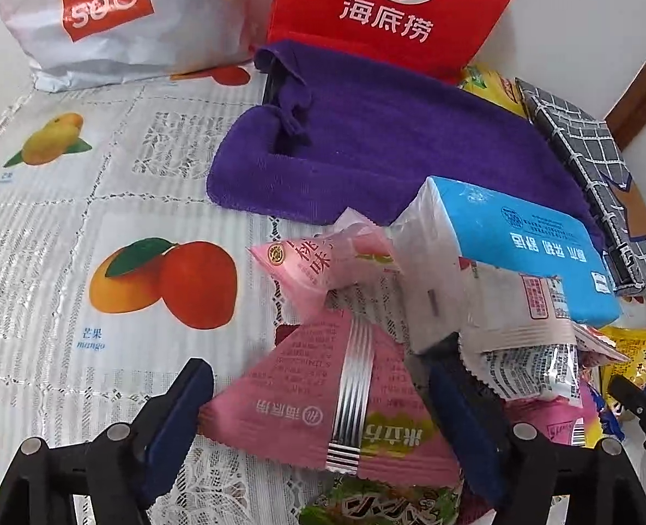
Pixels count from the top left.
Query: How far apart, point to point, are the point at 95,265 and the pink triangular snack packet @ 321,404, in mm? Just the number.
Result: 147
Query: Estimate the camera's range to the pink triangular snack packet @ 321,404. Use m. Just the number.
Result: 0.092
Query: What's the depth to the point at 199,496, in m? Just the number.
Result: 0.111
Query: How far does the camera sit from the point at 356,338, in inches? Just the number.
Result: 4.4
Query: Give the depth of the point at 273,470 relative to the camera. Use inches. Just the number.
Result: 4.9
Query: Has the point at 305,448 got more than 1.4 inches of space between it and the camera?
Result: yes
